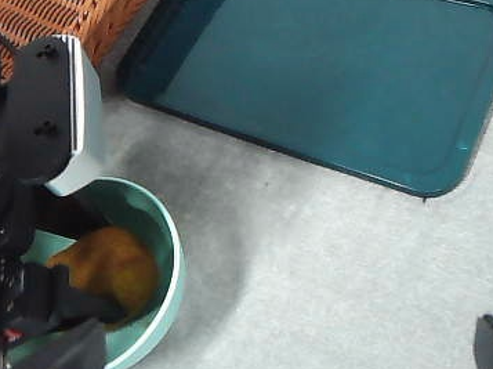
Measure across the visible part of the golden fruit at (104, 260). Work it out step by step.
Physical size ≈ 5.4 cm
Opposite edges: (78, 240), (152, 299)
Size in the image = sqrt((152 - 78)^2 + (299 - 240)^2) = 95 px
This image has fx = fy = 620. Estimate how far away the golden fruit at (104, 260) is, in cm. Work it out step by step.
Distance from the camera = focal length * physical size / size in the image = 620 * 5.4 / 95 = 35.2 cm
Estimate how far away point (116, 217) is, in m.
0.389
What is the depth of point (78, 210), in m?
0.353
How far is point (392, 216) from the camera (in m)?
0.389
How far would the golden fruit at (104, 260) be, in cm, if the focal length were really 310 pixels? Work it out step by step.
Distance from the camera = focal length * physical size / size in the image = 310 * 5.4 / 95 = 17.6 cm
